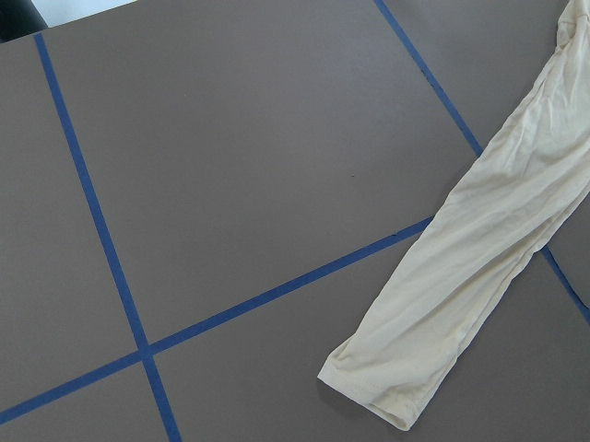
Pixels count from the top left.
Is the separation between the spot at (462, 399) and the camera under 30 inches? True or false?
true

Estimate the true distance between the spot at (462, 399) and the spot at (30, 74). A rough figure will do.
22 inches

How far away from the viewer does the spot at (30, 74) sit? A rough figure will do.
19 inches

